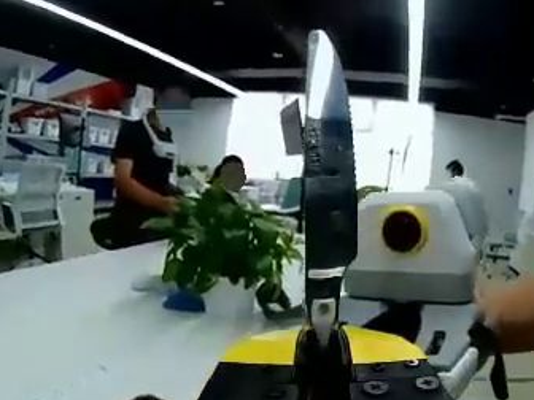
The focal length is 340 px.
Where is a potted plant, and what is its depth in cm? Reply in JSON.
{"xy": [229, 250], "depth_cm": 70.3}
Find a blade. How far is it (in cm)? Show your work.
Location: (331, 192)
Endpoints: (304, 186), (355, 186)
Span in pixels = 355 − 304 = 51 px
True span ≈ 1.6 cm
Distance from the camera = focal length × true span / span in pixels = 340 × 1.6 / 51 = 10.7 cm
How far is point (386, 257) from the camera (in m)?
0.180
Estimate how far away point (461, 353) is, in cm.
13.3
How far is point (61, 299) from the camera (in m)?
0.667
